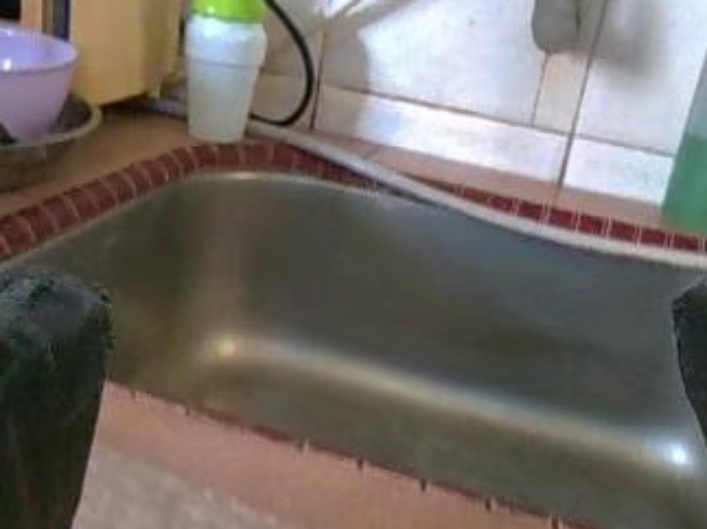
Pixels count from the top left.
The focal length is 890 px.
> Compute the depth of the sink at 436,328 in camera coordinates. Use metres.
0.595 metres
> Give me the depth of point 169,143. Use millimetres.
580 millimetres
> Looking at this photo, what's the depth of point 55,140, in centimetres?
43.9 centimetres
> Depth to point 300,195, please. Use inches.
23.3 inches
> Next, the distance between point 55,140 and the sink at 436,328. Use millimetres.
280 millimetres
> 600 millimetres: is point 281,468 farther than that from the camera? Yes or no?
no
